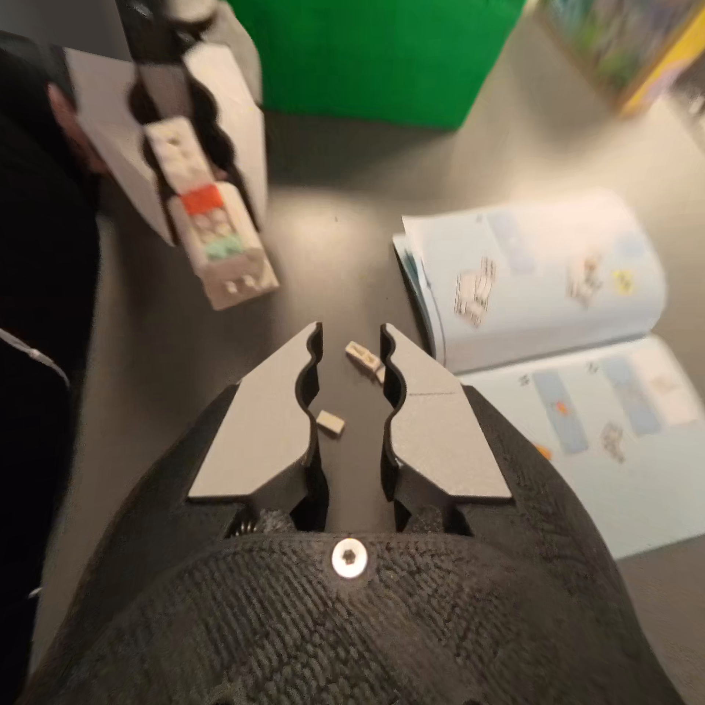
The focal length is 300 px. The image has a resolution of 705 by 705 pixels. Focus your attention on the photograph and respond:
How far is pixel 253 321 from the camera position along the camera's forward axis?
0.213 metres

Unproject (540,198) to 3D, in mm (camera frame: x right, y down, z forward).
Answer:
(170, -139, 268)

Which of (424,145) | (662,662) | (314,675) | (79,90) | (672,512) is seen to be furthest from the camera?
(424,145)

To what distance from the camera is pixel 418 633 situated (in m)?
0.042

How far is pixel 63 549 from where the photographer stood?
162mm

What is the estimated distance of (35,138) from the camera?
0.660 feet

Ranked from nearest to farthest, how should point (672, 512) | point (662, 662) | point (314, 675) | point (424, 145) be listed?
point (314, 675)
point (662, 662)
point (672, 512)
point (424, 145)

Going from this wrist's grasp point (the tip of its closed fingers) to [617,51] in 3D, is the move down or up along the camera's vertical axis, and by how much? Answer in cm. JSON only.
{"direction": "up", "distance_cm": 29.1}

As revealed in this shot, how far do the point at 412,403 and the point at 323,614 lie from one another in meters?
0.054

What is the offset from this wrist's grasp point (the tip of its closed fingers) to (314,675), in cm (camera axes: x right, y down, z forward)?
(-0.5, 5.6, -11.5)

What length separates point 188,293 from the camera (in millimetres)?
217

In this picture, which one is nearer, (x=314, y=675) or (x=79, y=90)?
(x=314, y=675)

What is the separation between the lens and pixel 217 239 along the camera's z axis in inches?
5.07

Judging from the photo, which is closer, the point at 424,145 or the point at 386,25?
the point at 386,25

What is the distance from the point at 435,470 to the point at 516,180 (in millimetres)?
307

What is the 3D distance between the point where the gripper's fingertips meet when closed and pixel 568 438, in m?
0.162

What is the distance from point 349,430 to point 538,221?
208mm

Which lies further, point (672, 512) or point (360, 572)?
point (672, 512)

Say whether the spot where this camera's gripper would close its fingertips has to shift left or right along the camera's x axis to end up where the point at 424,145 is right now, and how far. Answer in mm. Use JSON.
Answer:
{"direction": "right", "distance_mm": 69}

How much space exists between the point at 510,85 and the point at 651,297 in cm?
27.8

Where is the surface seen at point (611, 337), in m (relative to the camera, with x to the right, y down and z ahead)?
(0.190, -0.011, 0.217)

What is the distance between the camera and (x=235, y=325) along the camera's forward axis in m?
0.211

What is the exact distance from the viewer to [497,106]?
30.7 cm

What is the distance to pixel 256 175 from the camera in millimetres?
145

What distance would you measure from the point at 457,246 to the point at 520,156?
6.20 inches

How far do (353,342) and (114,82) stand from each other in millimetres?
175

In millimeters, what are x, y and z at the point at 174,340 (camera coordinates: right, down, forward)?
(-123, -9, 205)
